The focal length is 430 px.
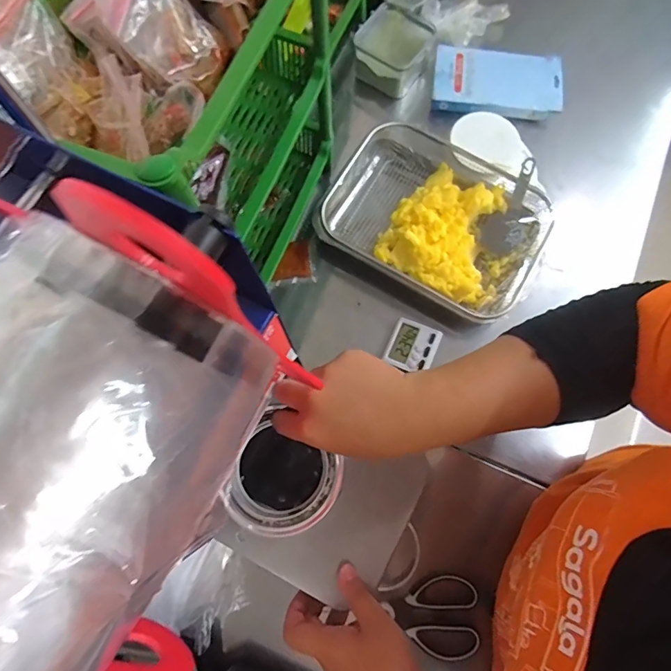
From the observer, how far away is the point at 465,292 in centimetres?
57.0

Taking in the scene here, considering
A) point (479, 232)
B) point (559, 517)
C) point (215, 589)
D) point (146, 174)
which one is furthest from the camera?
point (479, 232)

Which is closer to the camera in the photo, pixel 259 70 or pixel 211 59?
pixel 211 59

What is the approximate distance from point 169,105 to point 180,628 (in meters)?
0.528

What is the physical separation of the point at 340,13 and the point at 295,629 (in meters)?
0.867

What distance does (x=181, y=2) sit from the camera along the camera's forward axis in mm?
343

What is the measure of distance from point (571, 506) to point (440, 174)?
0.479 meters

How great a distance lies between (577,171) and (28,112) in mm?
788

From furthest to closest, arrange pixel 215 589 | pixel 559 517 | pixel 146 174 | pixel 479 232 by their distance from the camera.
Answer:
pixel 479 232 > pixel 215 589 > pixel 559 517 > pixel 146 174

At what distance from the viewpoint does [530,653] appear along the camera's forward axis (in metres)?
0.302

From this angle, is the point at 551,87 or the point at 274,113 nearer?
the point at 274,113

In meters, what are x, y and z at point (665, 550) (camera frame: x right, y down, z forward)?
(0.180, 0.116, 0.232)

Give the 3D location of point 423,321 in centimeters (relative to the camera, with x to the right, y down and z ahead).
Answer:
(13.7, -2.3, 66.2)

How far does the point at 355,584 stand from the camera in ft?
1.333

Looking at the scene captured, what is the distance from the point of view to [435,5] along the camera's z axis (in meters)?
0.717

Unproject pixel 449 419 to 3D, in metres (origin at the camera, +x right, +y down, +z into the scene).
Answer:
(0.087, 0.063, 0.329)

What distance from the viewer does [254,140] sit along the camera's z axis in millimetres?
521

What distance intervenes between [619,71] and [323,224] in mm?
1002

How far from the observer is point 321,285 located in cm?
62.9

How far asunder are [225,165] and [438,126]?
0.404m

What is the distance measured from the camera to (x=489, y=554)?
0.588 m

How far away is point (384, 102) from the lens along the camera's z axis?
731 millimetres

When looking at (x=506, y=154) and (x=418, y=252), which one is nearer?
(x=418, y=252)
